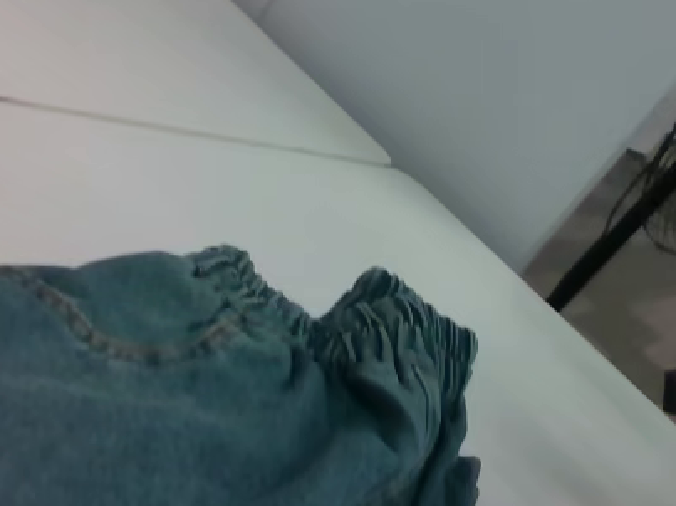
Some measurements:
**Question:** Give me the depth of point 398,151. Use inches.
**Answer:** 39.1

**Question:** How far off is point 173,186 from whoever took this picture (inches)?
**Answer:** 23.2

**Question:** Where along the depth axis is point 46,71, counting from the camera (inches)?
**Answer:** 24.0

